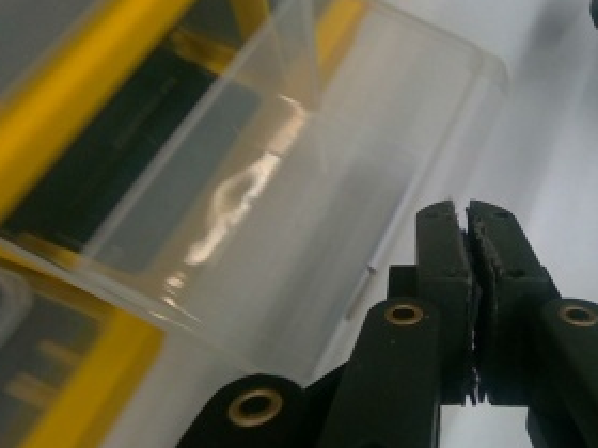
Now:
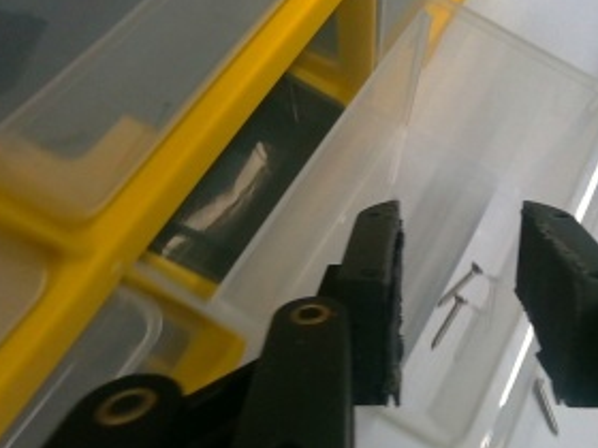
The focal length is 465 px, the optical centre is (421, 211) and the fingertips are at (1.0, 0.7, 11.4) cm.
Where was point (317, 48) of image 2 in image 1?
[218, 36]
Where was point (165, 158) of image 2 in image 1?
[8, 128]
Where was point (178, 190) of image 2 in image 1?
[28, 161]
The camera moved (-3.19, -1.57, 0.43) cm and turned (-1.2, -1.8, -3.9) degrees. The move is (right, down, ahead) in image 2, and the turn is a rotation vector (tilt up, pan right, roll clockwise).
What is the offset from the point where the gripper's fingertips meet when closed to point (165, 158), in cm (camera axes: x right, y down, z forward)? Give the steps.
Match in image 1: (8, 128)
Lens distortion: small
With the camera's turn undone = (8, 128) rotated by (1.2, 1.8, 3.9) degrees = (38, 93)
Shift in x = 38 - 165 = -127 px
Pixels from centre = 38 - 421 = -383 px
Depth = (focal length * move right - pixels from centre * move ahead) / shift = (465 * (-3.19) - (-383) * 0.43) / (-127) = (-1483.35 - (-164.69)) / (-127) = -1318.66 / (-127) = 10.4 cm
Right of the camera = (x - centre x) * depth / focal length = (165 - 421) * 10.4 / 465 = -5.7 cm
Down from the camera = (y - centre y) * depth / focal length = (158 - 211) * 10.4 / 465 = -1.2 cm
From the fingertips = (right, down, depth) - fingertips = (-5.7, -1.2, 10.4) - (1.0, 0.7, 11.4) = (-6.7, -1.9, -1.0) cm
Between the fingers? no
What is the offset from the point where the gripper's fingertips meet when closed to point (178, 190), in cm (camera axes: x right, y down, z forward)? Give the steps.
Match in image 1: (28, 161)
Lens distortion: small
With the camera's turn undone = (28, 161) rotated by (1.2, 1.8, 3.9) degrees = (56, 127)
Shift in x = 56 - 178 = -122 px
Pixels from centre = 56 - 421 = -365 px
Depth = (focal length * move right - pixels from centre * move ahead) / shift = (465 * (-3.19) - (-365) * 0.43) / (-122) = (-1483.35 - (-156.95)) / (-122) = -1326.4 / (-122) = 10.9 cm
Right of the camera = (x - centre x) * depth / focal length = (178 - 421) * 10.9 / 465 = -5.7 cm
Down from the camera = (y - centre y) * depth / focal length = (190 - 211) * 10.9 / 465 = -0.5 cm
From the fingertips = (right, down, depth) - fingertips = (-5.7, -0.5, 10.9) - (1.0, 0.7, 11.4) = (-6.7, -1.2, -0.5) cm
Between the fingers? no
